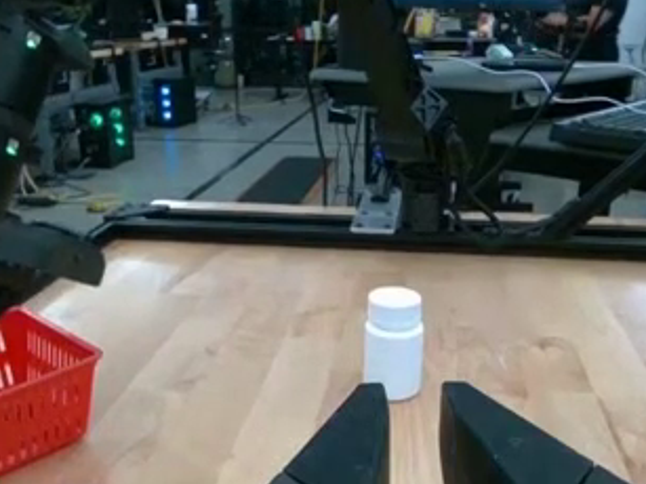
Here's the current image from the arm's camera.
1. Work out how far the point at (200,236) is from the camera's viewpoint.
Around 82.1 centimetres.
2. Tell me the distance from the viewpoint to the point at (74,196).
Around 330.8 centimetres.
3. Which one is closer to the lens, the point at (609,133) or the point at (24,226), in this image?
The point at (24,226).
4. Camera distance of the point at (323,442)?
Around 8.1 centimetres.
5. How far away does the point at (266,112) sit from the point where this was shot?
Around 471.7 centimetres.
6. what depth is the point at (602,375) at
Around 49.3 centimetres.
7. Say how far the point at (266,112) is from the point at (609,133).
Around 386.9 centimetres.
